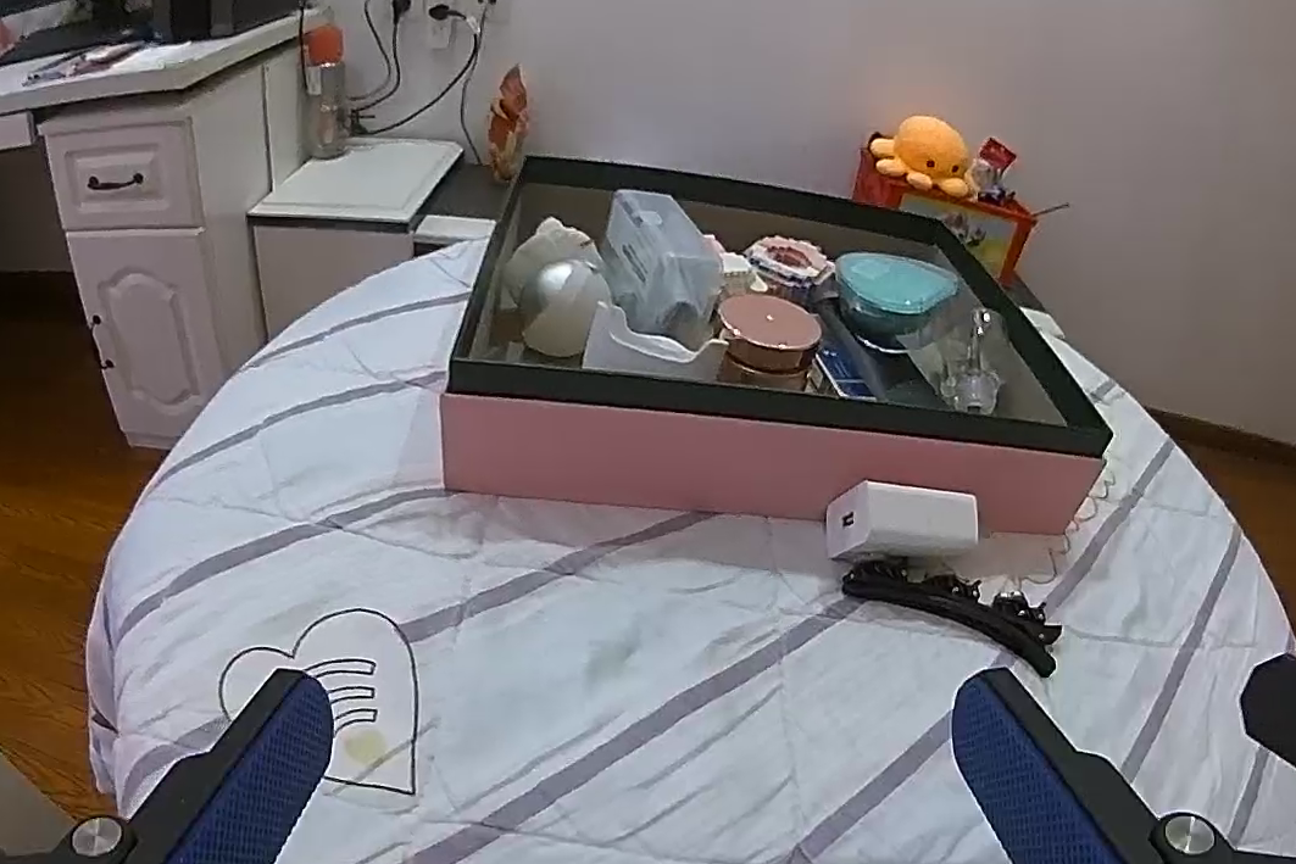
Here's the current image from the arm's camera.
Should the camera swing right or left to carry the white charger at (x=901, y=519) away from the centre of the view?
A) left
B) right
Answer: A) left
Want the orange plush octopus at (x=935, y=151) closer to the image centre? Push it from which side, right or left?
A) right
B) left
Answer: A) right
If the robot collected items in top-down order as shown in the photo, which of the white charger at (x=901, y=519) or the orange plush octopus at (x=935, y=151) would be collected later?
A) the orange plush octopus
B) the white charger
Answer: B) the white charger
